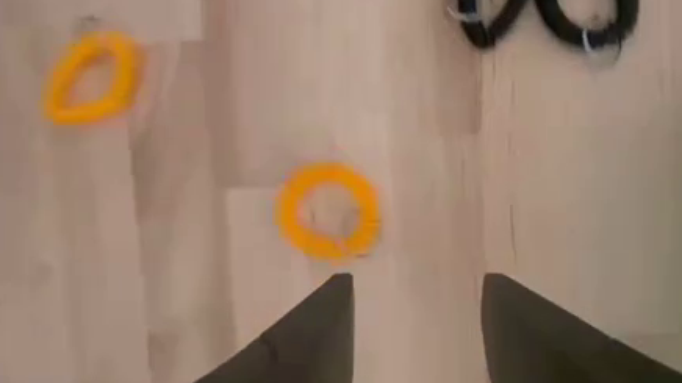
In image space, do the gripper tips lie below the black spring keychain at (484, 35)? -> yes
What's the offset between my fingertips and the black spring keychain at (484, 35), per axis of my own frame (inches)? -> 1.7 inches right, 1.9 inches up, 6.4 inches forward
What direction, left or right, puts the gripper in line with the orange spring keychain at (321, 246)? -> left
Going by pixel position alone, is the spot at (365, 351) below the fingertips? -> yes
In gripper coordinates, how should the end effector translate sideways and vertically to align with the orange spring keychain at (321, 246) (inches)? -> 1.5 inches left, 2.2 inches down
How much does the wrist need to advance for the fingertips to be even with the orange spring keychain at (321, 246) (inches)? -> 5.7 inches
